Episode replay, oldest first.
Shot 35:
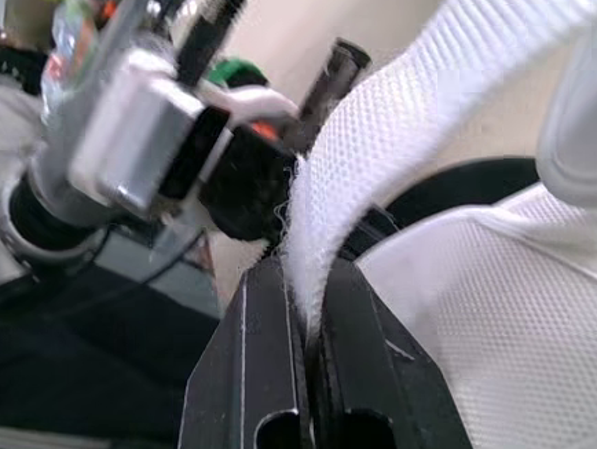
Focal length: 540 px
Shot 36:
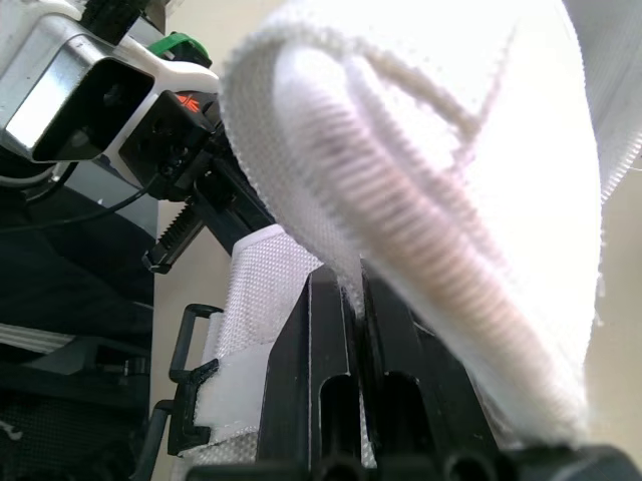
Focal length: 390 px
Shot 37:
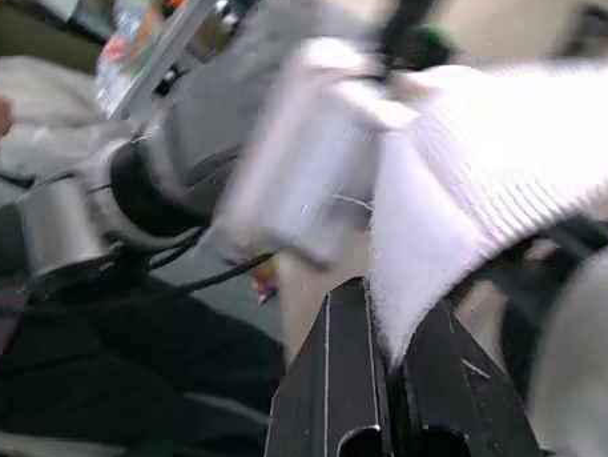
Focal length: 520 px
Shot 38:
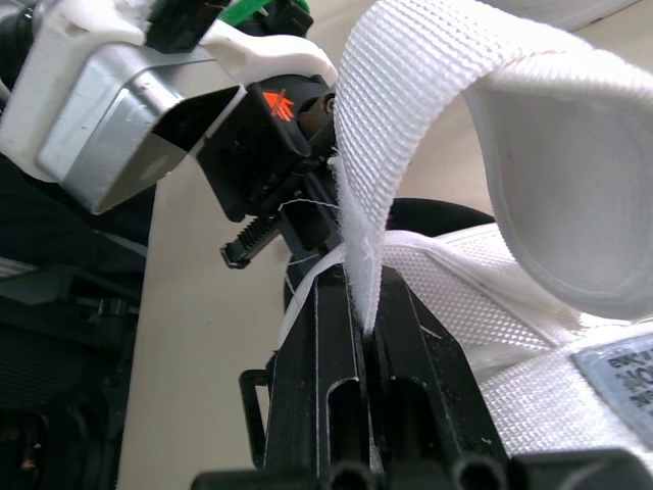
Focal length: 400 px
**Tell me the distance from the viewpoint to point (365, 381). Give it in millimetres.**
62 mm.

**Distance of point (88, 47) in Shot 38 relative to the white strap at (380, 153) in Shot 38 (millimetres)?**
69 mm.

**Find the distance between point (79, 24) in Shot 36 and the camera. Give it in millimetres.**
114 mm.

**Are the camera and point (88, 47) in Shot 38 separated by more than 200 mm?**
No.

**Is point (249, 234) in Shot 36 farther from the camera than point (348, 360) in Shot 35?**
Yes.

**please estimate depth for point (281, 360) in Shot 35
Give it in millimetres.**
65 mm.

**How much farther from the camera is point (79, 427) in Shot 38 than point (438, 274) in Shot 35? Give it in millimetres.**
130 mm.

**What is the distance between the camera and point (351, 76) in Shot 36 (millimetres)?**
65 mm.

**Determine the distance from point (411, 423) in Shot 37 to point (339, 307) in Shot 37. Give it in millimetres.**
23 mm.

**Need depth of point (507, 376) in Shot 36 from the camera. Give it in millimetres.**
67 mm.

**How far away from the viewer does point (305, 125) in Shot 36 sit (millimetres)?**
66 mm.

